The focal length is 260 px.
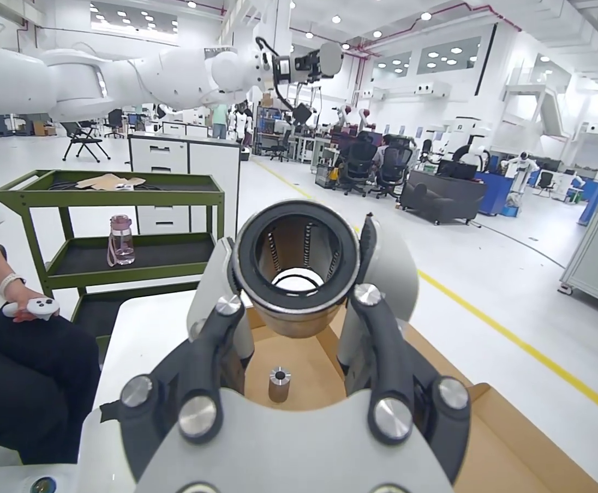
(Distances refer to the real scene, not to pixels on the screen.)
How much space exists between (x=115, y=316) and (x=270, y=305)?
143.3cm

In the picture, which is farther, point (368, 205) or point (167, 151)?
point (368, 205)

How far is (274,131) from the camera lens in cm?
588.2

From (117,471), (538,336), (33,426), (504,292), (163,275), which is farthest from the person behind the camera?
(504,292)

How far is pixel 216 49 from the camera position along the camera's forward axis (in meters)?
0.51

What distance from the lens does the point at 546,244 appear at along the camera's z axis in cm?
279.7

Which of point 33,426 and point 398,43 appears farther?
point 398,43

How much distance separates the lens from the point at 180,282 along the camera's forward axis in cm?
139.9

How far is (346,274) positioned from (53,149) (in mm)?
5665

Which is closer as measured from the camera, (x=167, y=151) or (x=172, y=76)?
(x=172, y=76)

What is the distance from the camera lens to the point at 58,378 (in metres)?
0.65

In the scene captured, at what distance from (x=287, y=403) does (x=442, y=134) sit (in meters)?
4.04

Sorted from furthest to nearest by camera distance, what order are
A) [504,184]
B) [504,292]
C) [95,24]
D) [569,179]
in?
[95,24]
[569,179]
[504,184]
[504,292]

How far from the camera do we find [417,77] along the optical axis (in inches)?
213.82

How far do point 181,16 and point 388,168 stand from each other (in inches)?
243.66

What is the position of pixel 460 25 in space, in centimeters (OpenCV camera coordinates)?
(306.5, -422.2, 443.1)

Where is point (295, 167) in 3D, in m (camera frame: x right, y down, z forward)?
(-0.096, -1.755, 5.716)

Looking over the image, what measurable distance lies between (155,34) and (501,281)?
8325mm

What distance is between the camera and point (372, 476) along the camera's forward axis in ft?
0.16

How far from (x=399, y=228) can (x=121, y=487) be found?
2897mm

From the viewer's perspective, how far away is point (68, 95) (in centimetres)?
41.8

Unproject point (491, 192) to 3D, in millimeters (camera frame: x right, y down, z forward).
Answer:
(2635, -737, 3380)

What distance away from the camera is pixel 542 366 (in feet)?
4.10
